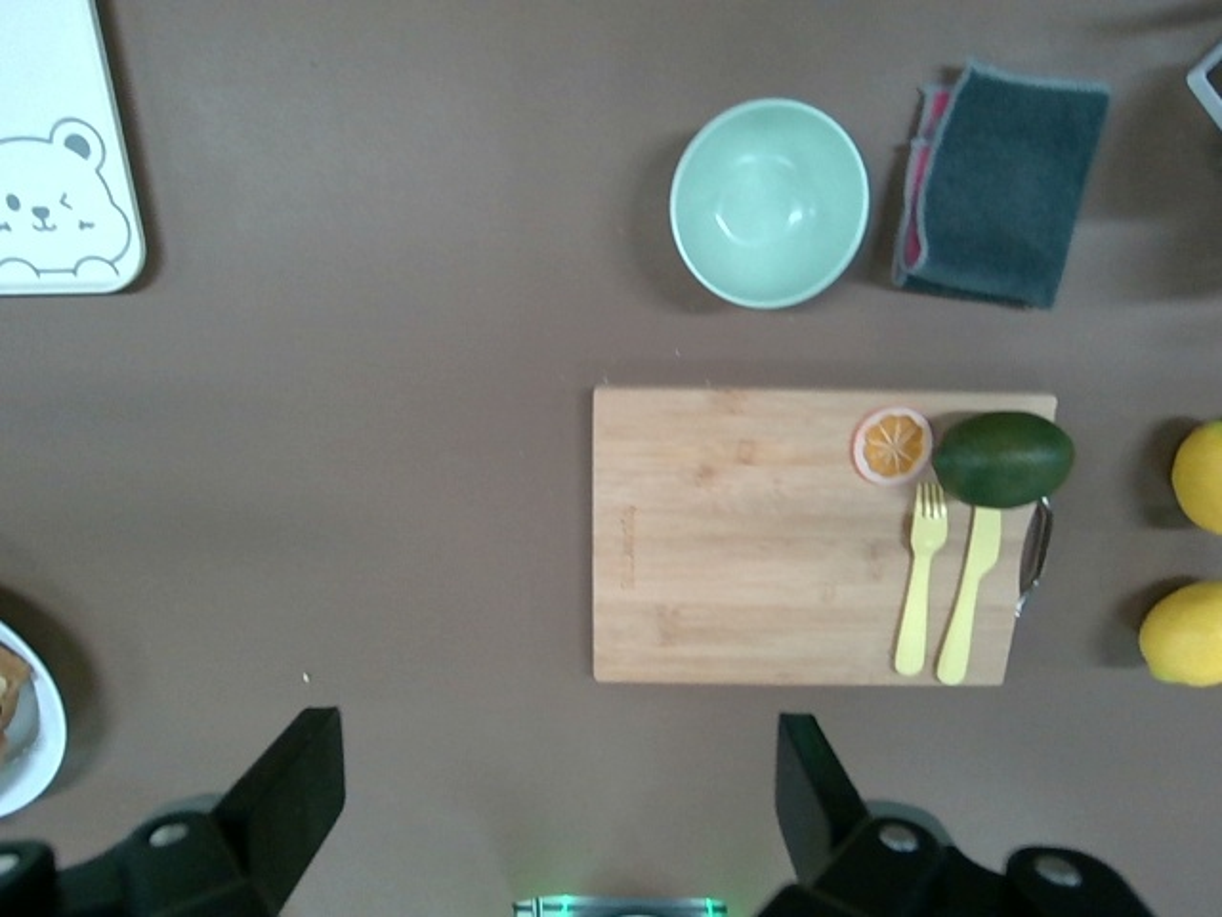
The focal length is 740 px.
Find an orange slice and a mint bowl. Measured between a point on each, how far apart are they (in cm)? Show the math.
Orange slice: at (892, 440), depth ≈ 52.5 cm
Mint bowl: at (770, 190), depth ≈ 48.2 cm
Difference across the image ≈ 18.9 cm
Depth difference = 52.5 - 48.2 = 4.3 cm
Total distance = sqrt(difference across the image^2 + depth difference^2) = sqrt(18.9^2 + 4.3^2) = 19.4 cm
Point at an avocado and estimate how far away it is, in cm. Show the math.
Position in the image: (999, 459)
Edge pixels: (1003, 411), (1003, 507)
Apparent span = 507 - 411 = 96 px
Physical span ≈ 6.3 cm
Depth = focal length * physical span / apparent span = 740 * 6.3 / 96 = 48.6 cm
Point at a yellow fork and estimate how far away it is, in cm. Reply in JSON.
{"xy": [930, 526], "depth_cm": 53.9}
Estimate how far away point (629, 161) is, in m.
0.49
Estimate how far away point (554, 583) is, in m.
0.58
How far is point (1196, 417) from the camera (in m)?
0.54
